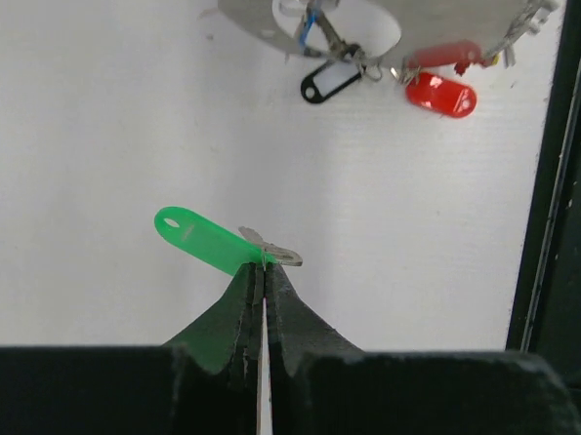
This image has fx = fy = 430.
Which object lies further away from the lens, the surface at (295, 15) or the surface at (349, 324)? Answer in a sentence. -> Of the surface at (295, 15) and the surface at (349, 324), the more remote from the camera is the surface at (349, 324).
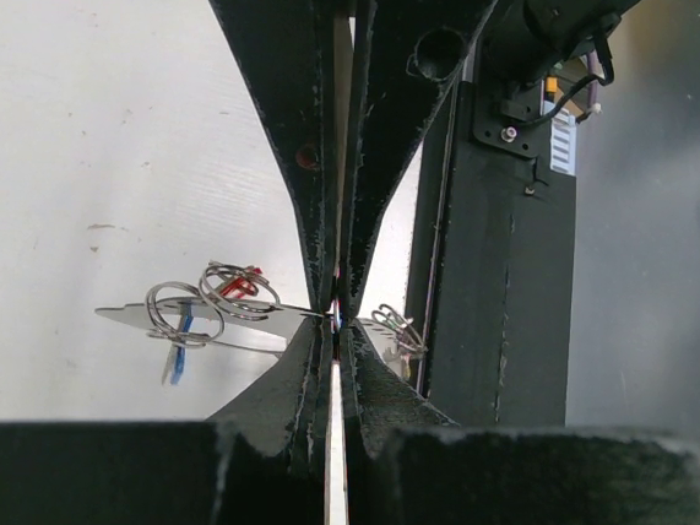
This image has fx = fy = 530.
Which object lies further away from the lens, the surface at (517, 96) or the surface at (5, 36)? Answer in a sentence. -> Of the surface at (517, 96) and the surface at (5, 36), the more remote from the camera is the surface at (517, 96).
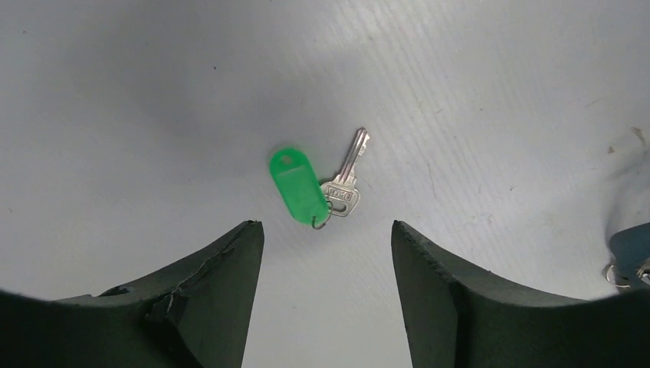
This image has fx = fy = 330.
Which object lies further away from the lens, the surface at (599, 281) or the surface at (309, 55)? Answer in a sentence. -> Of the surface at (599, 281) and the surface at (309, 55), the more remote from the camera is the surface at (599, 281).
